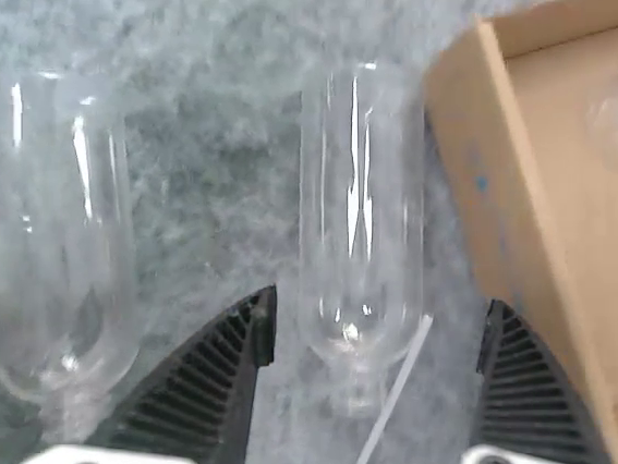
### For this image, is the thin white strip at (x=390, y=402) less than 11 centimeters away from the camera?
no

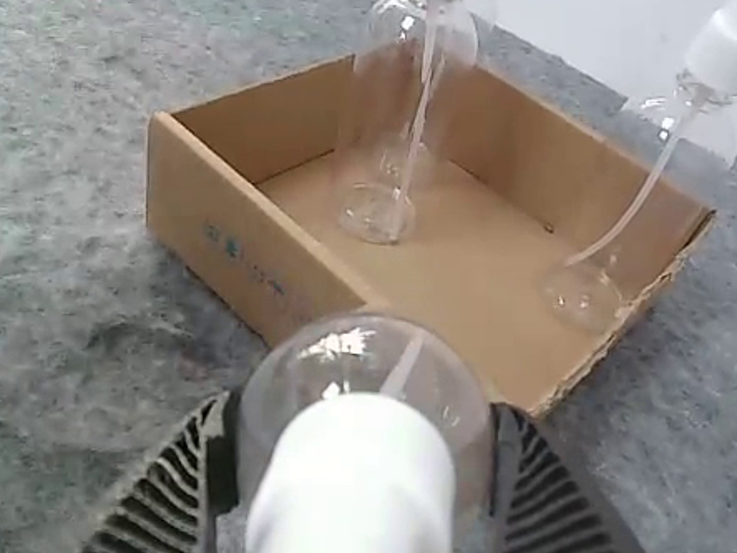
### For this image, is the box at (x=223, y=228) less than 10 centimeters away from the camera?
no

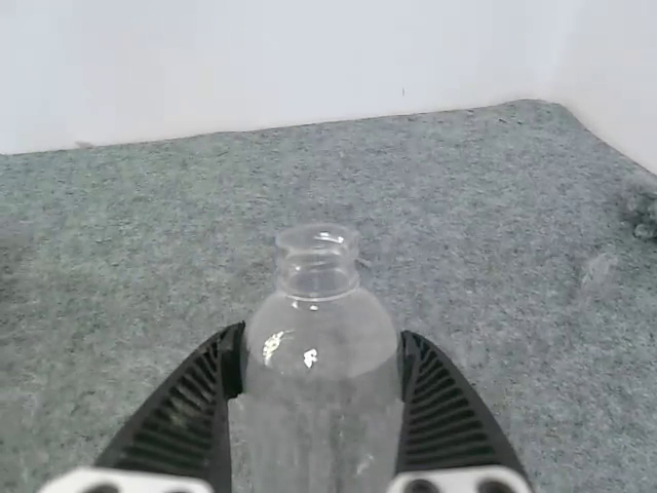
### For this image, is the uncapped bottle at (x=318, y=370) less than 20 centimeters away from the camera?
yes

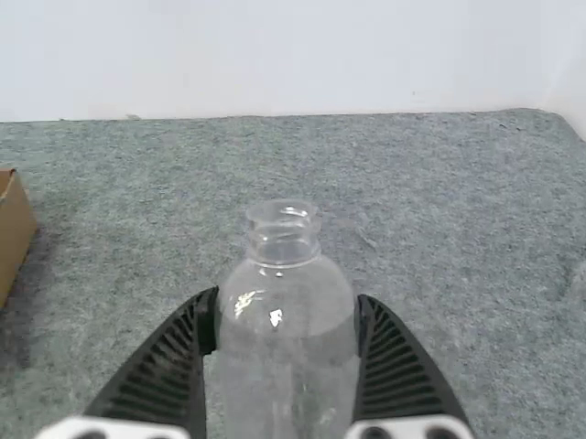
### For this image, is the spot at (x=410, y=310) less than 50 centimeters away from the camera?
yes

